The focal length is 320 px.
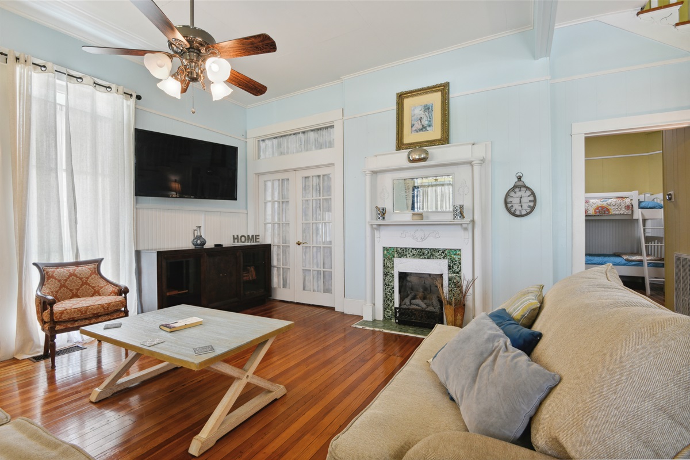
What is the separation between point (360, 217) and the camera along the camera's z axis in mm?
4242

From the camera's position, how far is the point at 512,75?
3.39 meters

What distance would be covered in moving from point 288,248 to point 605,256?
228 inches

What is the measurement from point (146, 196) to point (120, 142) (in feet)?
2.13

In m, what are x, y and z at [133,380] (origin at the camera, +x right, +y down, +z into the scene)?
(-1.51, 1.07, 2.24)

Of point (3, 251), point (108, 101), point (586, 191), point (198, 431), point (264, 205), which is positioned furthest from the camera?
point (586, 191)

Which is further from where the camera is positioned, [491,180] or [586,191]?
[586,191]

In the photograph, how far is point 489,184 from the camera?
345cm

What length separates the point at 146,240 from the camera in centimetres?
393

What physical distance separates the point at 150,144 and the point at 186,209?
3.14ft

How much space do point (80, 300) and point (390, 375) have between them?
2.84 meters

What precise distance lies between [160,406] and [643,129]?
4663mm

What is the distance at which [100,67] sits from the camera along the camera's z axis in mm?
3475

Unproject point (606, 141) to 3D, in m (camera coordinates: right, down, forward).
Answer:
(5.16, -1.74, 6.21)

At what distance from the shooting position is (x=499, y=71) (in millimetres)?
3457

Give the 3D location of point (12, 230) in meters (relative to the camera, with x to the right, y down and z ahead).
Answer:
(-2.94, 0.00, 2.79)

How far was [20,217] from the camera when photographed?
2.79 meters

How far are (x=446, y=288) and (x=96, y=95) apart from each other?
4409mm

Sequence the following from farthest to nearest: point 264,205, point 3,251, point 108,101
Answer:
point 264,205 > point 108,101 > point 3,251

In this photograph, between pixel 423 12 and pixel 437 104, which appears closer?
pixel 423 12

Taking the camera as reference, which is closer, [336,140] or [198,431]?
[198,431]

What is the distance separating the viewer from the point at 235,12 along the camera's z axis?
2977 mm

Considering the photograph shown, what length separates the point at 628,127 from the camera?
302 centimetres
